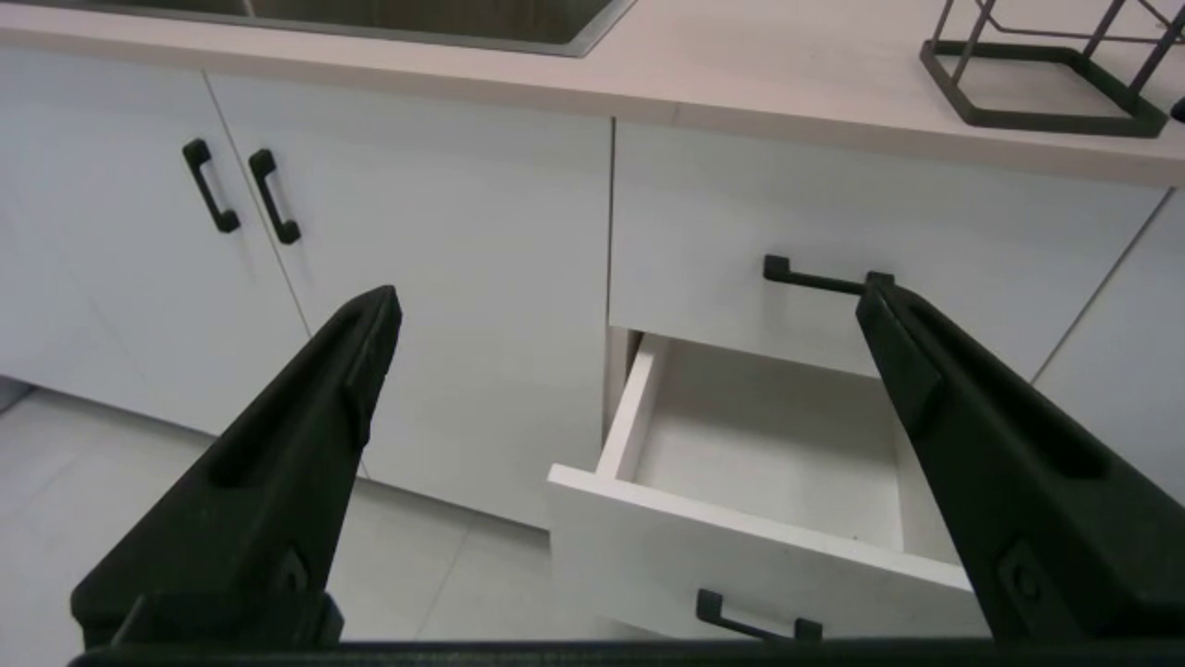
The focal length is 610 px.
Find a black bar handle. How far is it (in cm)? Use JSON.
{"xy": [195, 151], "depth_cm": 59.3}
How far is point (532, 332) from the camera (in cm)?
63.4
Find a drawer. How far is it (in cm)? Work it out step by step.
Position in the image: (1002, 241)
Edges: (614, 231), (1093, 292)
Size in the image = sqrt((1093 - 614)^2 + (292 - 231)^2) = 483 px
Actual size: about 36.8 cm
Depth = focal length * actual size / size in the image = 610 * 36.8 / 483 = 46.5 cm
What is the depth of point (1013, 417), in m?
0.092
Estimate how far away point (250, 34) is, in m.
0.547
